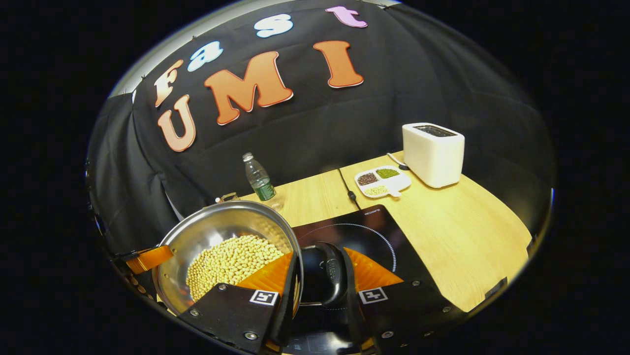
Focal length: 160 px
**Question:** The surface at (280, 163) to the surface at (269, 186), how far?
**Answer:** About 26.3 centimeters.

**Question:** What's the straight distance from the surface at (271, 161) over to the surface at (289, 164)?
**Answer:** It comes to 8.6 centimeters.

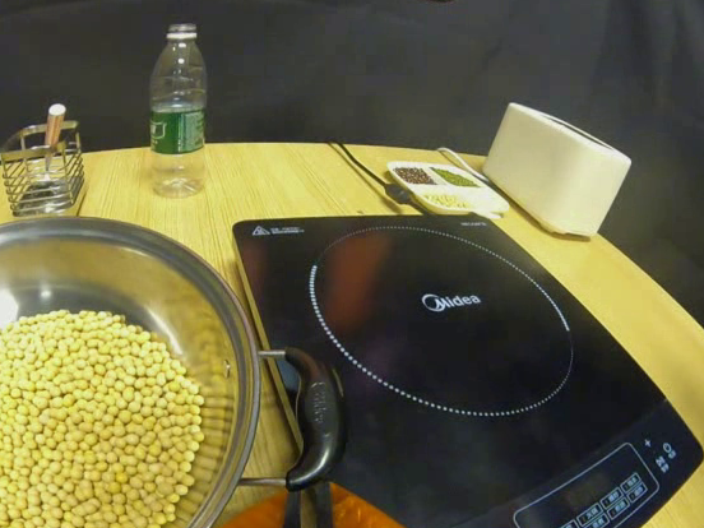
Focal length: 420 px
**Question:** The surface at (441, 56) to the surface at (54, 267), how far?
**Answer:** About 75.1 centimeters.

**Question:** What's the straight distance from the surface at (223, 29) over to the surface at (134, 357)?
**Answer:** It comes to 61.3 centimeters.

